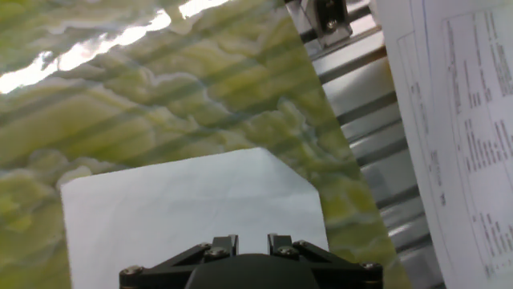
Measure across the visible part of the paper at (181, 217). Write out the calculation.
Actual size ~ 21.2 cm
Endpoints: (67, 238), (317, 194)
Apparent size = sqrt((317 - 67)**2 + (238 - 194)**2) = 254 px
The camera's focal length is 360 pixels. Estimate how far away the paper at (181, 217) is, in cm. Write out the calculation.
Distance from the camera = focal length * actual size / apparent size = 360 * 21.2 / 254 = 30.0 cm
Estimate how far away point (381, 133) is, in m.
0.315
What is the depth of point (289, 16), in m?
0.325
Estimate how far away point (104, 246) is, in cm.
30.1
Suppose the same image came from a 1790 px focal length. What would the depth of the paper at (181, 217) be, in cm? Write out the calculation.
Distance from the camera = focal length * actual size / apparent size = 1790 * 21.2 / 254 = 149.4 cm
